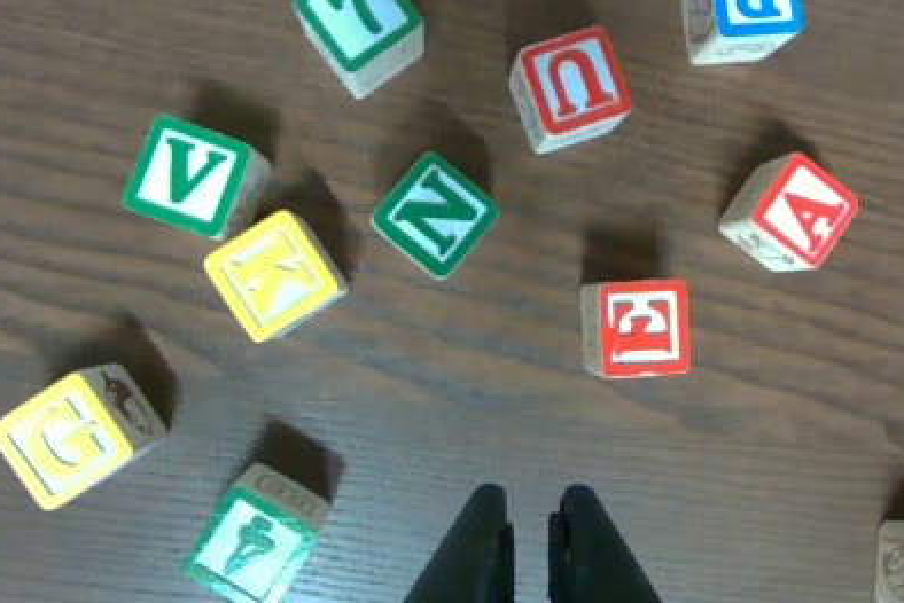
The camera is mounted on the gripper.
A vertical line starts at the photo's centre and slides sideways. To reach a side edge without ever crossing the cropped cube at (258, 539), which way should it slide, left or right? right
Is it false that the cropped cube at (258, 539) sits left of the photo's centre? no
